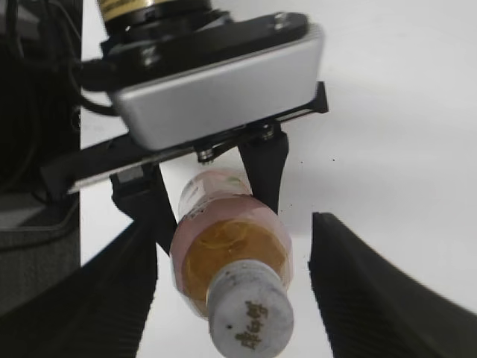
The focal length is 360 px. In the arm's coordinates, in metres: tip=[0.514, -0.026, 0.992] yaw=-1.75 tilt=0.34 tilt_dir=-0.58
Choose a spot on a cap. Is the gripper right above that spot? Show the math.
Cap: pixel (249, 313)
Going straight down, the gripper lands at: (220, 207)
Gap right in the picture ≈ 0.003 m
Gap up in the picture ≈ -0.022 m
Picture right, in the arm's axes = (cos(yaw), sin(yaw)) = (cos(-1.75), sin(-1.75)) = (-0.178, -0.984)
Picture up, in the arm's axes = (-sin(yaw), cos(yaw)) = (0.984, -0.178)
Move = gap right × picture right + gap up × picture up = 0.003 × (-0.178, -0.984) + (-0.022) × (0.984, -0.178) = (-0.022, 0.001) m
Target = tip + move = (0.514, -0.026) + (-0.022, 0.001) = (0.492, -0.025) m
Length of the move = √((-0.022)² + 0.001²) = 0.022 m
Lined up (within 0.02 m)? 0.022 ≥ 0.02, so no
